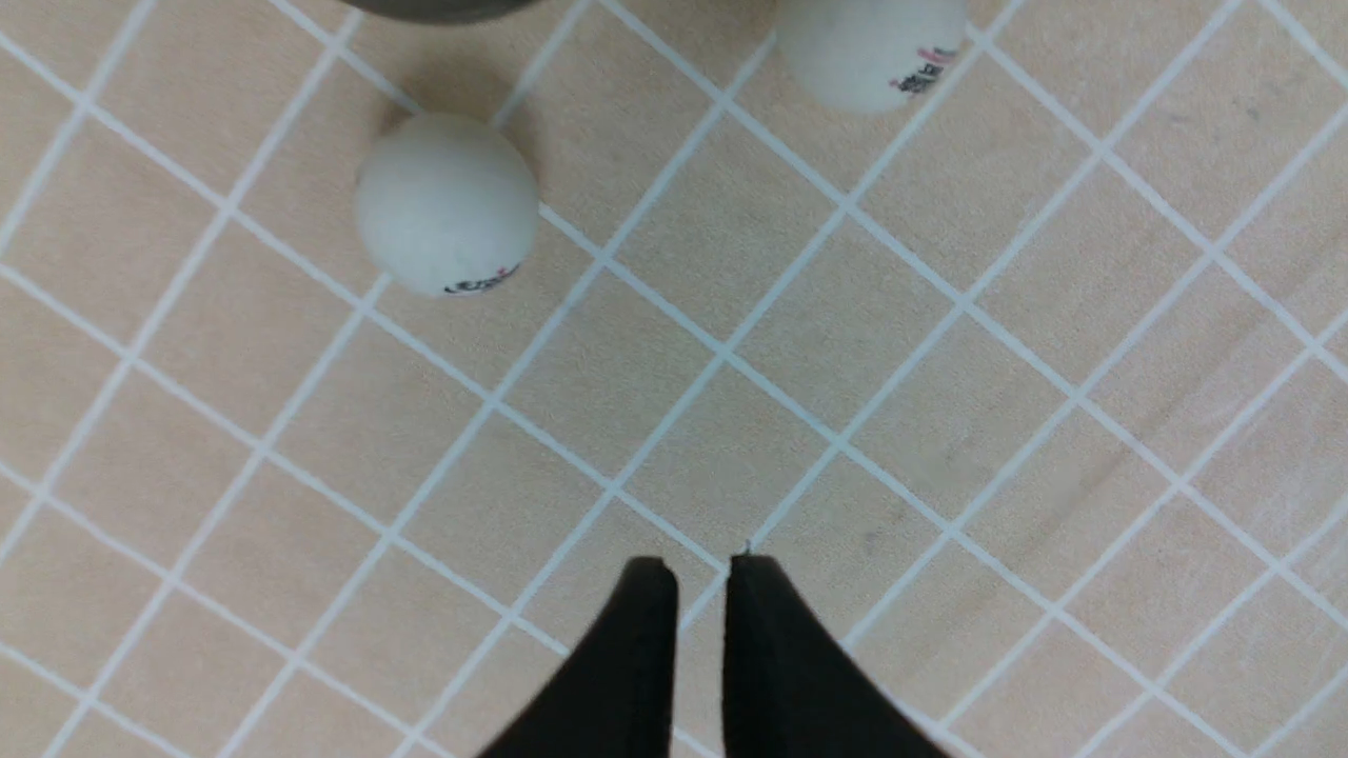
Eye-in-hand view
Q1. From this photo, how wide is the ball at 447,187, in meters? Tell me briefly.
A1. In reality, the ball at 447,187 is 0.038 m wide.

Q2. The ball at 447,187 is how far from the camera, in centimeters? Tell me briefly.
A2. The camera is separated from the ball at 447,187 by 19.7 cm.

